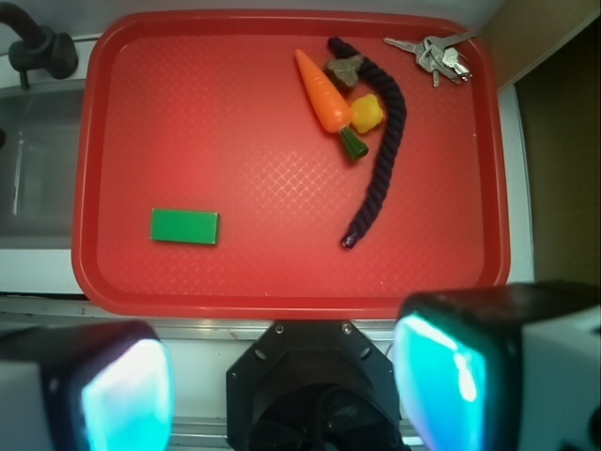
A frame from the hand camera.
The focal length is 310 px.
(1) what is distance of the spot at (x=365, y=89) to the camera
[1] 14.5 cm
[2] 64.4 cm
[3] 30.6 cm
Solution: 3
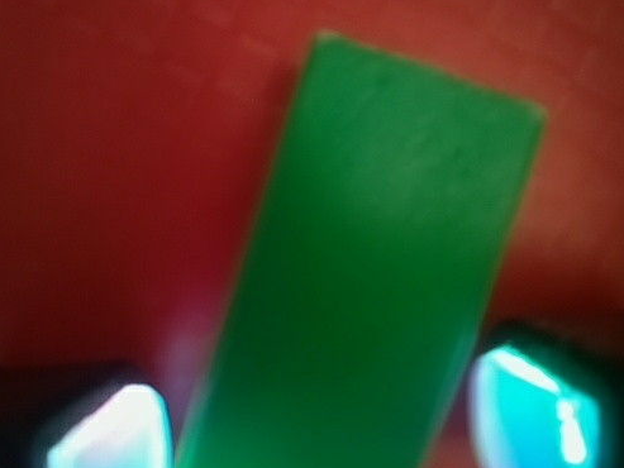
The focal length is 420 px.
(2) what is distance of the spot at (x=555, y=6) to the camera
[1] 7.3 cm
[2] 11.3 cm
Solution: 1
